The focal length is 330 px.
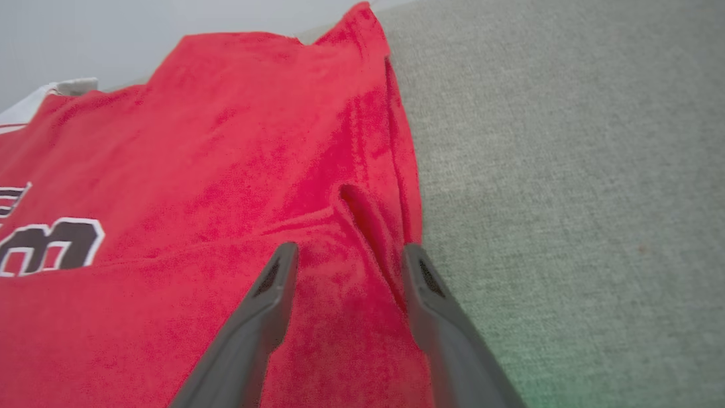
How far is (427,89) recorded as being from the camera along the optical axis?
175 millimetres

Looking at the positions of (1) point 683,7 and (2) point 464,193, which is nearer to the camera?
(2) point 464,193

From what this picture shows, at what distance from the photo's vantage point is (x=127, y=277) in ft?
0.431

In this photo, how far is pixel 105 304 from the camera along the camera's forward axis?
127mm

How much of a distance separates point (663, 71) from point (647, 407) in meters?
0.153

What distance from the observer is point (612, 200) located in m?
0.126

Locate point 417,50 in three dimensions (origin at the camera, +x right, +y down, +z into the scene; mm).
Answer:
(33, -94, 199)

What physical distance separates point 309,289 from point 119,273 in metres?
0.087

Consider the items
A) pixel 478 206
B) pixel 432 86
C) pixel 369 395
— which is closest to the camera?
pixel 369 395

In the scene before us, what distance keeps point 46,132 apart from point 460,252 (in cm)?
27.6

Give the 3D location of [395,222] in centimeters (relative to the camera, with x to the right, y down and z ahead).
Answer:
(1.3, 0.7, 12.6)

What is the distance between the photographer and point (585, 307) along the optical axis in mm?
108

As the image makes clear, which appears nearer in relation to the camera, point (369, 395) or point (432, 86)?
point (369, 395)

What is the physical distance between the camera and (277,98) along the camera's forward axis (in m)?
0.177

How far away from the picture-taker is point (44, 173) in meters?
0.187

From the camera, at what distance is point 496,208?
131 mm

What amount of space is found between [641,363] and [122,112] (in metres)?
0.288

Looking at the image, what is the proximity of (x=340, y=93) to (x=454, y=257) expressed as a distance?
0.101 meters

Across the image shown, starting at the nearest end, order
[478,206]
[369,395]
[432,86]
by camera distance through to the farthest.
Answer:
[369,395] < [478,206] < [432,86]

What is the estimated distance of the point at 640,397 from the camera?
9.4cm

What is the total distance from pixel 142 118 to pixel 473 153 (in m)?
0.199

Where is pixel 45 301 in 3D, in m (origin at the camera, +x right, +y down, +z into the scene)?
(-0.140, 0.044, 0.133)

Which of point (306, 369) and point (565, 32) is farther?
point (565, 32)
